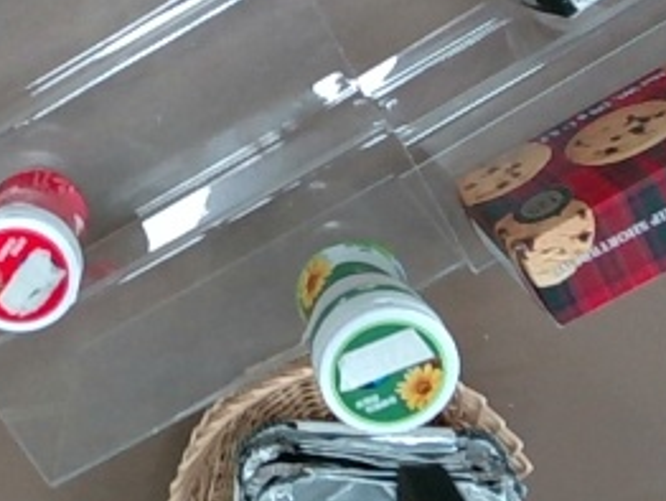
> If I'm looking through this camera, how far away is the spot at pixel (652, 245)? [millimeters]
403
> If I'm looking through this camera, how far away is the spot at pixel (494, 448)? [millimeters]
591
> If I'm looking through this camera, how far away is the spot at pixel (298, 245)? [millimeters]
465
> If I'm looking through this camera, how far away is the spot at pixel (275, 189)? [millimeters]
514
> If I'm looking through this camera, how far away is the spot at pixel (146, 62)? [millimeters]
546
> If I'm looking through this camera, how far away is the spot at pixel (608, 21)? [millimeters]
573
